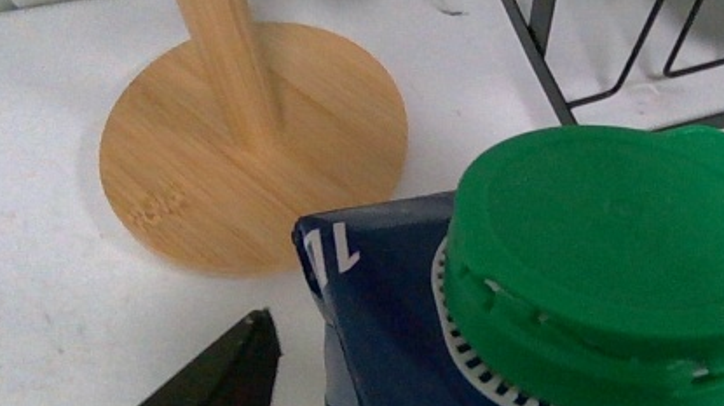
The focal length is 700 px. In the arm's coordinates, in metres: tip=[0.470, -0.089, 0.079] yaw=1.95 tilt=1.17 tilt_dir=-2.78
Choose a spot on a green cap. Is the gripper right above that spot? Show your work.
Green cap: at (630, 265)
Where the gripper would land: (524, 317)
Offset right in the picture ≈ 0.002 m
Offset up in the picture ≈ -0.014 m (as if seen from straight overhead; perspective puts the point's pixel above the landing spot)
Picture right, in the arm's axes = (cos(yaw), sin(yaw)) = (cos(1.95), sin(1.95)) = (-0.370, 0.929)
Picture up, in the arm's axes = (-sin(yaw), cos(yaw)) = (-0.929, -0.370)
Move = offset right · picture right + offset up · picture up = 0.002 · (-0.370, 0.929) + (-0.014) · (-0.929, -0.370) = (0.012, 0.007) m
Goal = tip + move = (0.470, -0.089) + (0.012, 0.007) = (0.482, -0.082) m
Length of the move = √(0.012² + 0.007²) = 0.014 m
Lined up (within 0.02 m)? 0.014 < 0.02, so yes
